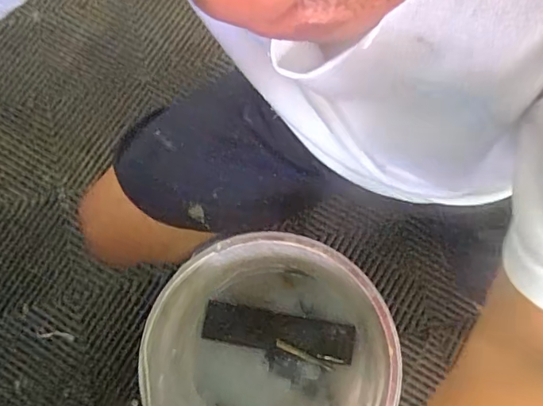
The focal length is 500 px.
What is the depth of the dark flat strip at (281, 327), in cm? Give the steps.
Edge pixels: (204, 318), (354, 347)
Physical span ≈ 23.2 cm
Span in pixels = √((354 − 204)² + (347 − 318)²) = 153 px
Depth = focal length × physical span / span in pixels = 500 × 23.2 / 153 = 75.8 cm
